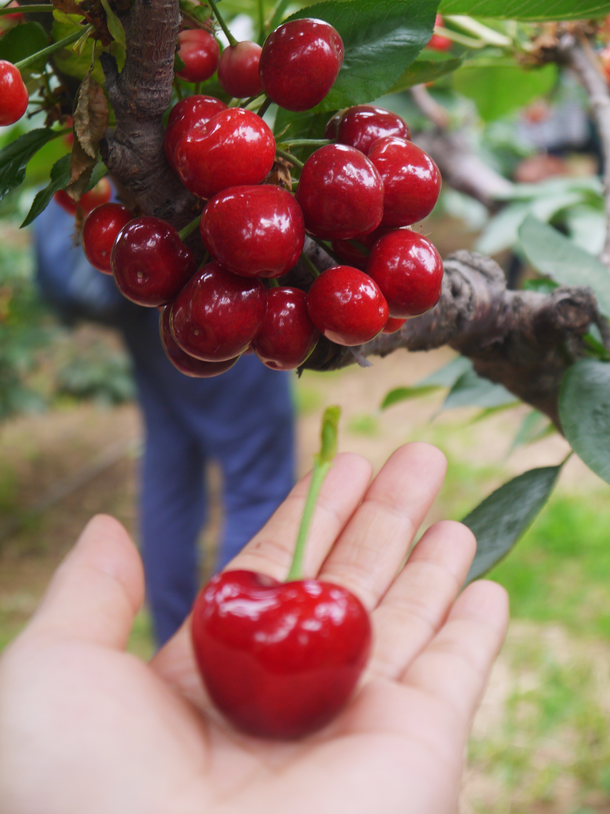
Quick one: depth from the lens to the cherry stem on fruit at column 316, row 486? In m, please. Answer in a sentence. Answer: The cherry stem on fruit at column 316, row 486 has a depth from the camera of 0.184 meters.
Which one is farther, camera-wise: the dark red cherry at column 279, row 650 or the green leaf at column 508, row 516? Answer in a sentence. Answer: Of the dark red cherry at column 279, row 650 and the green leaf at column 508, row 516, the more distant from the viewpoint is the green leaf.
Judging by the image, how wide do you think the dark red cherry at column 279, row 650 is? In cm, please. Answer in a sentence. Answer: The span of the dark red cherry at column 279, row 650 from edge to edge is 2.9 centimeters.
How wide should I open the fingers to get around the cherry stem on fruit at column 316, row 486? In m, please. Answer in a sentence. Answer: The breadth of the cherry stem on fruit at column 316, row 486 is about 0.002 meters.
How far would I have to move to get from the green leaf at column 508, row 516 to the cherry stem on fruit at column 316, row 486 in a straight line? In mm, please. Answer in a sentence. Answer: The segment joining the green leaf at column 508, row 516 and the cherry stem on fruit at column 316, row 486 has a length of 69 millimeters.
